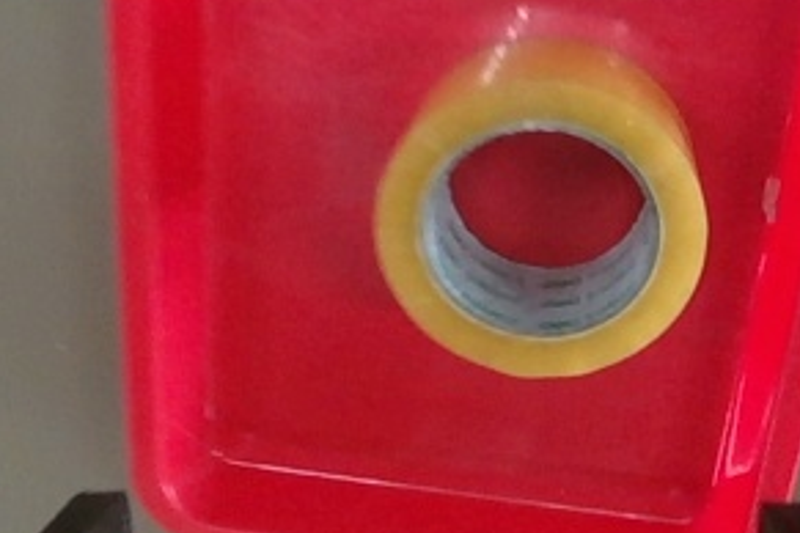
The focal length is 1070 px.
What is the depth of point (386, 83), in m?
0.399
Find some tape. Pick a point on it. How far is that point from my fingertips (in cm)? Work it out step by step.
Where the fingertips would meet: pixel (453, 526), depth ≈ 16.4 cm
Tape: pixel (526, 320), depth ≈ 38.7 cm
Ahead = object depth − fingertip depth = 38.7 − 16.4 = 22.3 cm
Right of the fingertips ≈ 1.2 cm
Down from the fingertips ≈ 0.6 cm
Total distance = √(ahead² + right² + down²) = √(22.3² + 1.2² + 0.6²) = 22.3 cm
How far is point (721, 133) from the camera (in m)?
0.397
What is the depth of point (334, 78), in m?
0.400
